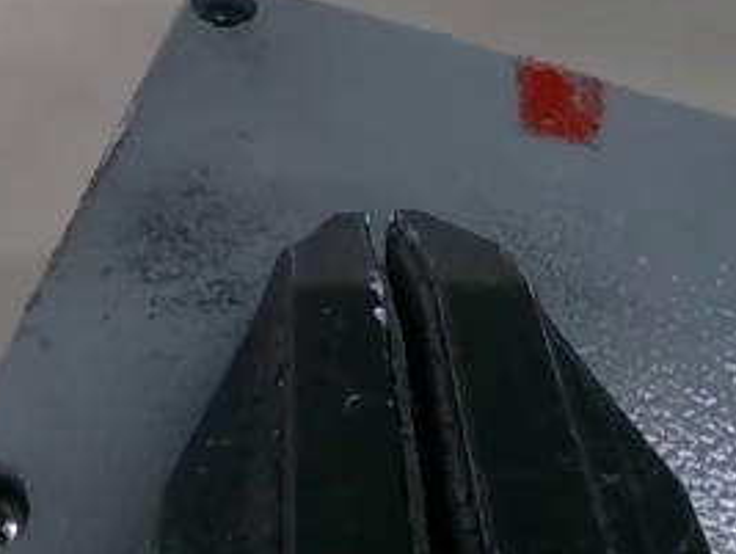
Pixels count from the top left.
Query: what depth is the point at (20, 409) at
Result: about 9.5 cm
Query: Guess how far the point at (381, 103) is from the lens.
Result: about 12.0 cm
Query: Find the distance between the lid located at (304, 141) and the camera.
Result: about 11.6 cm
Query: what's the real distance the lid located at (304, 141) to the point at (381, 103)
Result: about 1.1 cm
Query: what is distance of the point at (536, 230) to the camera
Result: about 11.4 cm
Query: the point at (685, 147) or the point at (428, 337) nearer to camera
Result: the point at (428, 337)
